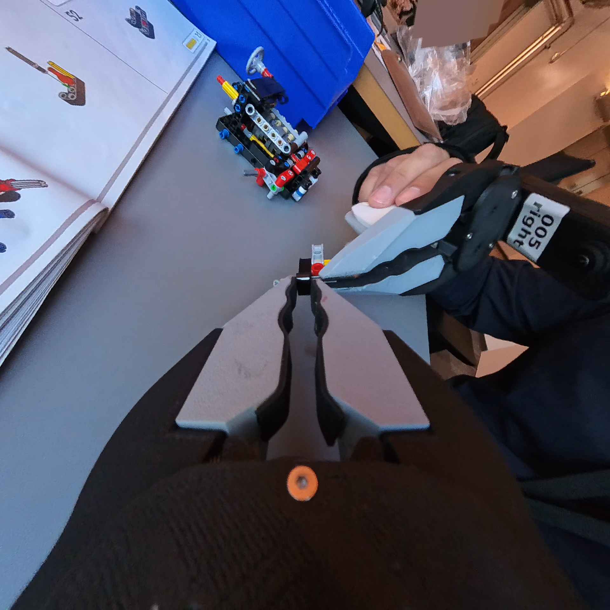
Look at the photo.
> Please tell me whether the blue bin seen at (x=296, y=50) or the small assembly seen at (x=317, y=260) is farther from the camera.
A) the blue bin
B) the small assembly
A)
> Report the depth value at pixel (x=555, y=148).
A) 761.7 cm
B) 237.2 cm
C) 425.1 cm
C)
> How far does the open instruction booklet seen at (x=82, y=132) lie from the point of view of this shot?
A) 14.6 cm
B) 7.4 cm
A)
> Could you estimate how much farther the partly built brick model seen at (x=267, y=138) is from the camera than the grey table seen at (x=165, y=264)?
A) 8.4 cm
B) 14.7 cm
A)
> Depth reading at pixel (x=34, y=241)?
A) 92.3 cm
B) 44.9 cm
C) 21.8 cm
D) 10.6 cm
D)
